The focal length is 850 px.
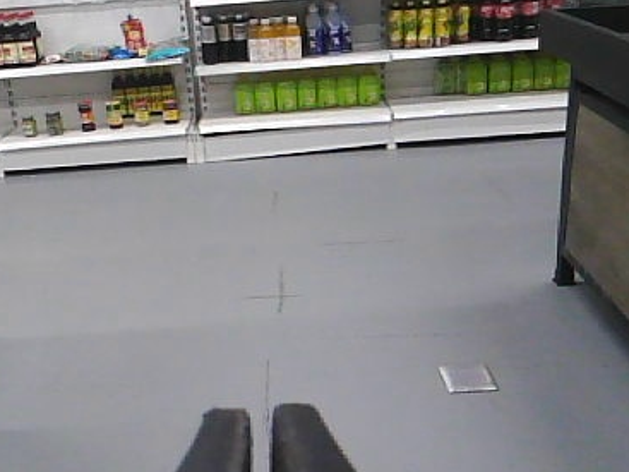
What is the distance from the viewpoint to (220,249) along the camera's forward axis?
2884mm

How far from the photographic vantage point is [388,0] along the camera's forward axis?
405.7cm

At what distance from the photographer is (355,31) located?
4145mm

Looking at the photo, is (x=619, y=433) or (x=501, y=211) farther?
(x=501, y=211)

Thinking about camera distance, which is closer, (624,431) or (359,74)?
(624,431)

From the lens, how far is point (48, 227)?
10.564 feet

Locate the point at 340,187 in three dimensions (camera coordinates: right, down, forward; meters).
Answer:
(0.102, -0.194, 3.470)

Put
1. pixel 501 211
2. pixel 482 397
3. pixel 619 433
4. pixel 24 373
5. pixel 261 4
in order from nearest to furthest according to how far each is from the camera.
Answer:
pixel 619 433 → pixel 482 397 → pixel 24 373 → pixel 501 211 → pixel 261 4

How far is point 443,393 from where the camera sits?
1949 mm

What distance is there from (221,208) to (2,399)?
1.439m

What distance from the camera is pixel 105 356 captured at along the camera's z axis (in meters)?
2.187

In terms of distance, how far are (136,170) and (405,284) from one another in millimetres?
1819

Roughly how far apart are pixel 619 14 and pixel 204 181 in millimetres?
1939

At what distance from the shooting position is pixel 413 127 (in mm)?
3944

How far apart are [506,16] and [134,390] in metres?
2.681

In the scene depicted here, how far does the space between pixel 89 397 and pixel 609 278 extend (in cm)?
127.1

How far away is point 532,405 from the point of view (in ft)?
6.186

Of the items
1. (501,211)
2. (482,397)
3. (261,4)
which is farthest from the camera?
(261,4)

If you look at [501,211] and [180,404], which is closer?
[180,404]

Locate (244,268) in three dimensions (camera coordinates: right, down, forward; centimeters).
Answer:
(-22.7, 10.6, 271.1)

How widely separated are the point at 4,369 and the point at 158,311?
0.470m

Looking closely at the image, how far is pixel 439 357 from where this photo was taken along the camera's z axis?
211.3cm

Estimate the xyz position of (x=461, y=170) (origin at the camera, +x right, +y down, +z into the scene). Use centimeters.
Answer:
(60.9, -27.0, 360.0)
